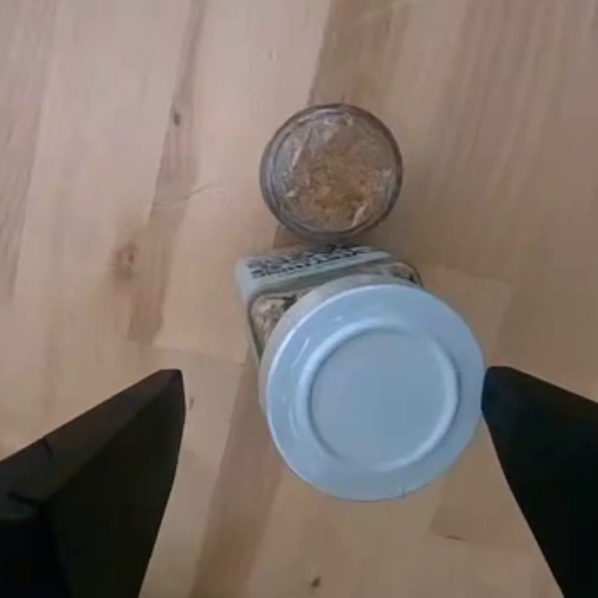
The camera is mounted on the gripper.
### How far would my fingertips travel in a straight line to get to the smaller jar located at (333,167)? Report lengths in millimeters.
65 millimeters

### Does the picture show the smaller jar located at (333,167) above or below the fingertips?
above

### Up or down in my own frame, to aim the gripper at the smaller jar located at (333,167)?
up

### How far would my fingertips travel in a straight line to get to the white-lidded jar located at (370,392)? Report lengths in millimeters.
10 millimeters

